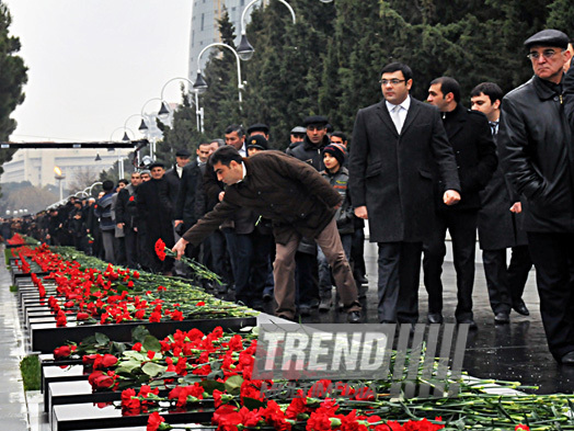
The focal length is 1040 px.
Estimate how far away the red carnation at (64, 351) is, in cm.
593.8
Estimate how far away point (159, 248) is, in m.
9.469
